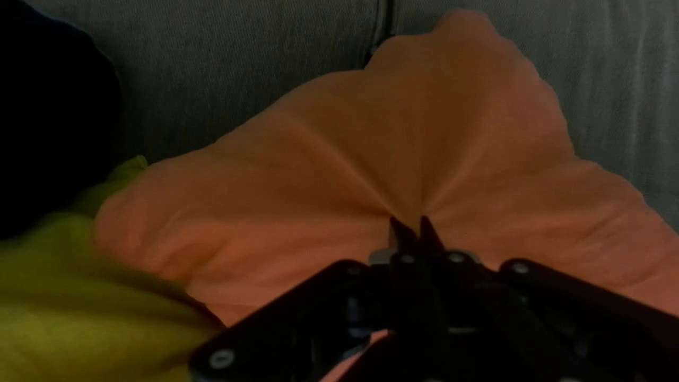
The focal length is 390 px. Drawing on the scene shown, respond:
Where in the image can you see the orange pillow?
(477, 132)

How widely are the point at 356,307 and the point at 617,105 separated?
1.575 feet

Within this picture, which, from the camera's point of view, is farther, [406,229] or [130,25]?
[130,25]

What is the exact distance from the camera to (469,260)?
5.04 inches

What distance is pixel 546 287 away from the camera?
112 mm

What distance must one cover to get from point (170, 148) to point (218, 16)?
151mm

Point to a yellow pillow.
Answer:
(80, 307)

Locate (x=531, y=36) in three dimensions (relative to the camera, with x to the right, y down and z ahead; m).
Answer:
(0.215, -0.178, 0.444)

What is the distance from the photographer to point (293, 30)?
0.424 metres

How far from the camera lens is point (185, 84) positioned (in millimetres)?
419

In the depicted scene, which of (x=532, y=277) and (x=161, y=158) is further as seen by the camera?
(x=161, y=158)

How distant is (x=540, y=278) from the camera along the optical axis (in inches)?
4.54

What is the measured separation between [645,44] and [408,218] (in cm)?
46.1

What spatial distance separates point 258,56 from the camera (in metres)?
0.422

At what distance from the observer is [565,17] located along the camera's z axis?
1.456 ft

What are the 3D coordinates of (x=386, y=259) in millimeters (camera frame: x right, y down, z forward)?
(16, 24, 139)

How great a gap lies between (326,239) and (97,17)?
388 mm

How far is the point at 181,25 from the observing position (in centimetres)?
41.4

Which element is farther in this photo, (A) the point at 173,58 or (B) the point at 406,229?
(A) the point at 173,58
